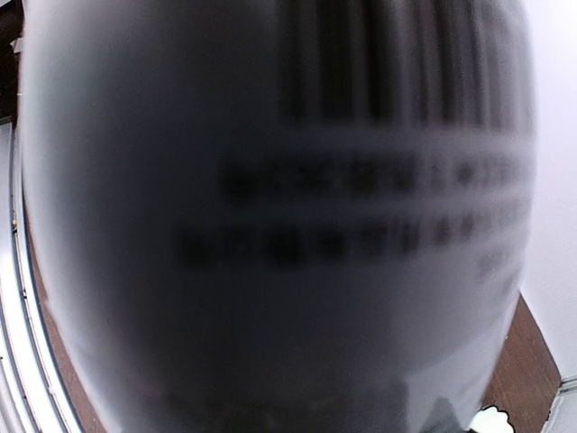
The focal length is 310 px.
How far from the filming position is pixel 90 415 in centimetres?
19.1

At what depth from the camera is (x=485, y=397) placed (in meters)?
0.340

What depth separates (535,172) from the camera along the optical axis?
453 mm

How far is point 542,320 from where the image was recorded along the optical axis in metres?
0.484

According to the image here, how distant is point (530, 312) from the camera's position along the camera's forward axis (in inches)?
18.92
